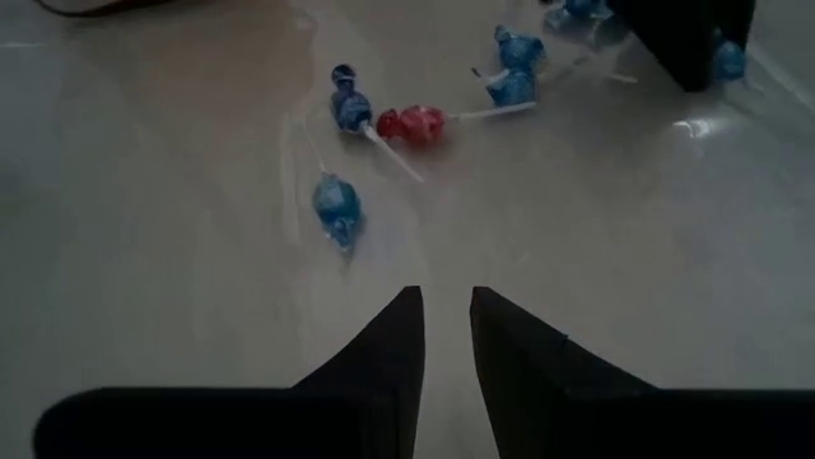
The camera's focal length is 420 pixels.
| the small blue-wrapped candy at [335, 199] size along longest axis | 3cm |
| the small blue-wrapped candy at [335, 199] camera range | 18cm |
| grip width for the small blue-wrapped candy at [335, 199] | 2cm |
